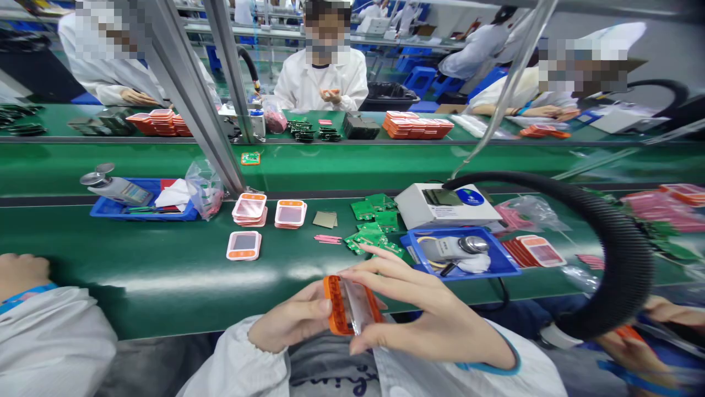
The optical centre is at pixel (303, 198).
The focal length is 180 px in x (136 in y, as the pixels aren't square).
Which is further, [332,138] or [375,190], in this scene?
[332,138]

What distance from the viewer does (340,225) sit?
0.46m

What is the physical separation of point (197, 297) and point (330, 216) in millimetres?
361

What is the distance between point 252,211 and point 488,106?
4.682 feet

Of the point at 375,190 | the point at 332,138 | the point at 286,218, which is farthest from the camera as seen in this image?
the point at 332,138

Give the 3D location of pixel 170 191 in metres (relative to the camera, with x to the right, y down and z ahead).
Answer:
(-0.327, -0.023, 0.433)

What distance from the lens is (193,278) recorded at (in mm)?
366

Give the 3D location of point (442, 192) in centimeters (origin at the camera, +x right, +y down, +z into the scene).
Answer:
(32.9, -2.1, 41.7)

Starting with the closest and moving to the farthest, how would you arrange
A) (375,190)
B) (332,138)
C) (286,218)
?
(286,218) < (375,190) < (332,138)

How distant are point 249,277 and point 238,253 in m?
0.07

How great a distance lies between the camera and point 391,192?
1.793 ft

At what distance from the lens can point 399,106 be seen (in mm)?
1242

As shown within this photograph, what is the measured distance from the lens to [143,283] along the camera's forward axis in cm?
35.5

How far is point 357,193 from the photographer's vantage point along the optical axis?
21.35 inches

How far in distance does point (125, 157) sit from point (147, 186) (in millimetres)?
428

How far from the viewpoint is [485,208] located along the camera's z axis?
0.41 meters

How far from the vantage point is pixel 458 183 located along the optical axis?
1.298 ft

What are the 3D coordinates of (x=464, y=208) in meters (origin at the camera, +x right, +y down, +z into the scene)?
(0.365, 0.028, 0.399)

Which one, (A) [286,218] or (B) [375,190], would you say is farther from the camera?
(B) [375,190]

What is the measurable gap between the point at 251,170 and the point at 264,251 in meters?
0.60

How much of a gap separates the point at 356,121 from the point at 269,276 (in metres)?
0.77

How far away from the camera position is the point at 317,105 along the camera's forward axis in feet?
3.38
